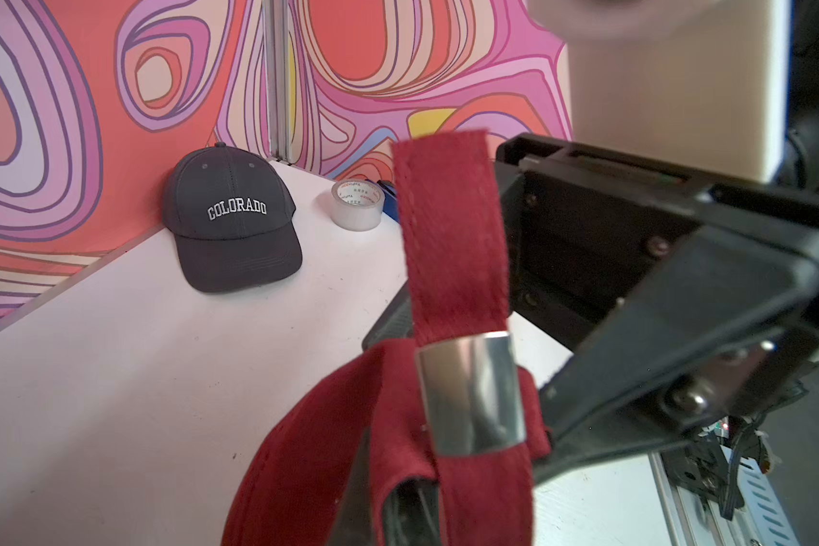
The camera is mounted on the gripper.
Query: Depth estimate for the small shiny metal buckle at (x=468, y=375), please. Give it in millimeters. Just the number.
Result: 64
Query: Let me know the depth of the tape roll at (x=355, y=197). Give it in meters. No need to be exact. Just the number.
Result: 0.61
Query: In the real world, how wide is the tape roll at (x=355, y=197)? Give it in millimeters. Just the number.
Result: 91
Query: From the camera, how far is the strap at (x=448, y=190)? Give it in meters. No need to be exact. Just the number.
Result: 0.06
